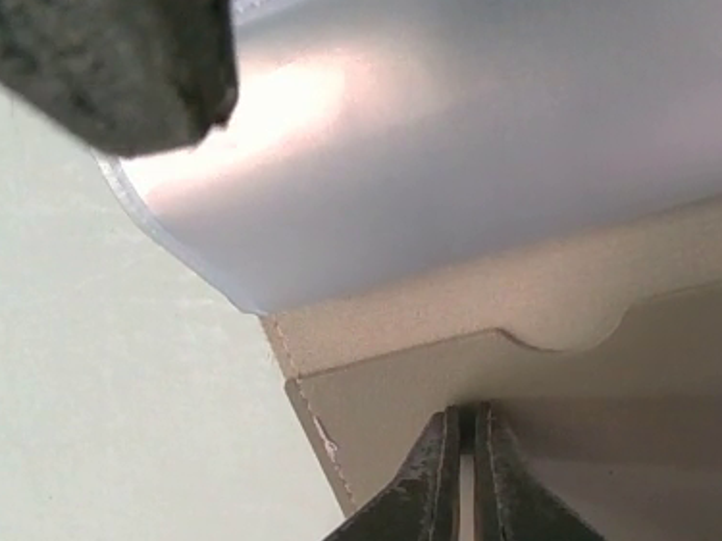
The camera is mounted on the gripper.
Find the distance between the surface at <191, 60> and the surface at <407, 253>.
Somewhere around 0.076 metres.

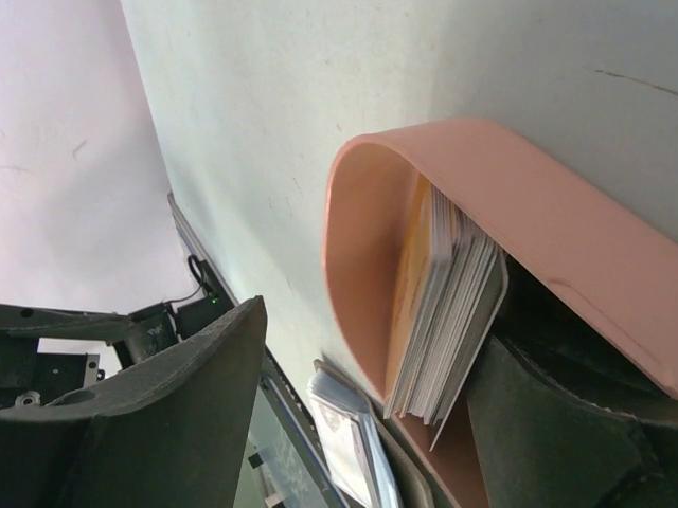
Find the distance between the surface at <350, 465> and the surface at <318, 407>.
Somewhere around 0.047 metres.

